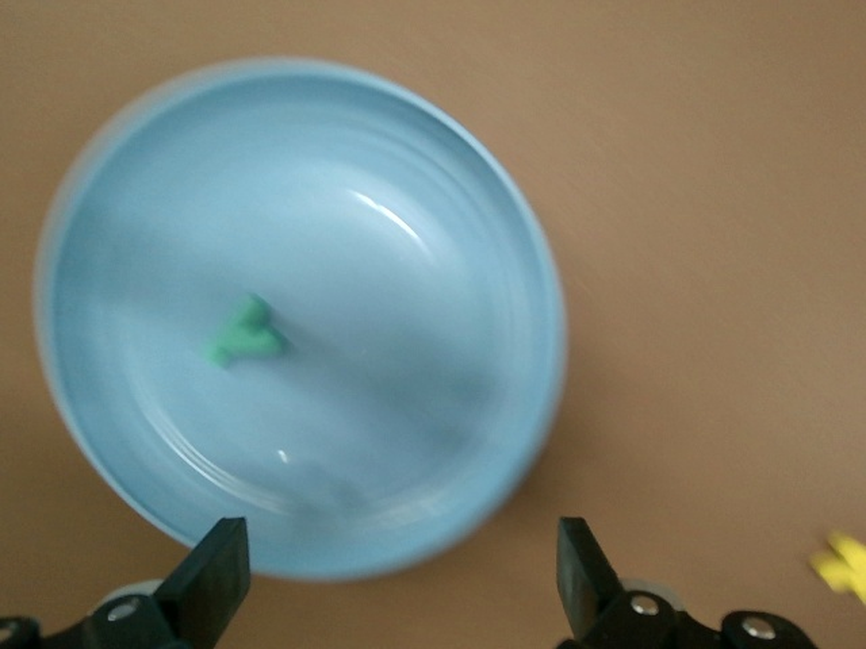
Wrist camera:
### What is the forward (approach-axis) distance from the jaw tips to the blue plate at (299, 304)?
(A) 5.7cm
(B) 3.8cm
(A) 5.7cm

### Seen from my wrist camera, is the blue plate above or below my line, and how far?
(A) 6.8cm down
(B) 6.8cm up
(B) 6.8cm up

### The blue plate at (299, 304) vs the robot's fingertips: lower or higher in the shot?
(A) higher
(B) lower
(A) higher

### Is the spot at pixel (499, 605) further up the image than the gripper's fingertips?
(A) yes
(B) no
(B) no

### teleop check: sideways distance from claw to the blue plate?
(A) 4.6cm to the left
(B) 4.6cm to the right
(A) 4.6cm to the left

